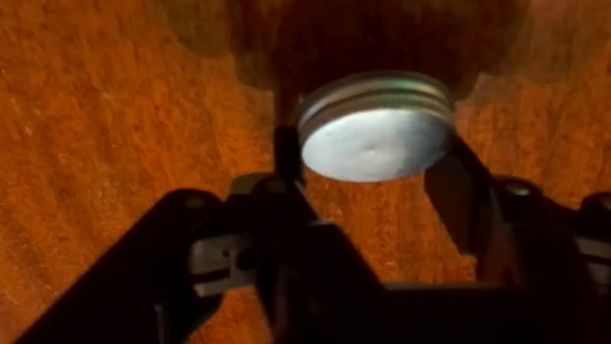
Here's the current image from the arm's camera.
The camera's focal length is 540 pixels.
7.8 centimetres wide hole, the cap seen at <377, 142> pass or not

Yes

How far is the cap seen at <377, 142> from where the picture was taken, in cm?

14.4 centimetres

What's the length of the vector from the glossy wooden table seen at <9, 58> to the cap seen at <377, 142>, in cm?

11.4 centimetres

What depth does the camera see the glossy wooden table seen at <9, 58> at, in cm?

16.7 centimetres

